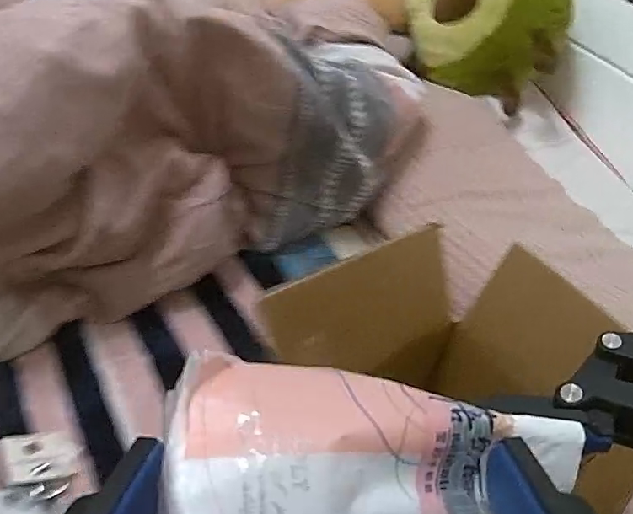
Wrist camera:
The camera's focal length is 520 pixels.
Please tell me whether the surface at (x=122, y=343) or the surface at (x=394, y=160) is farther from the camera.
Answer: The surface at (x=394, y=160).
Quick one: depth of the surface at (x=28, y=503)?
Answer: ~23.8cm.
Determine whether the surface at (x=410, y=130) is positioned at a distance of less than 100cm from the camera. (yes/no)
Answer: Yes.
Depth estimate for the surface at (x=163, y=83), please.
Answer: ~38.3cm.
what depth is the surface at (x=147, y=280) at
Answer: ~42.1cm.
So how far away from us is the surface at (x=173, y=256) in this picture?
Answer: ~42.1cm.
How far is the surface at (x=394, y=160) away from the surface at (x=173, y=256)?
Answer: ~30.9cm.
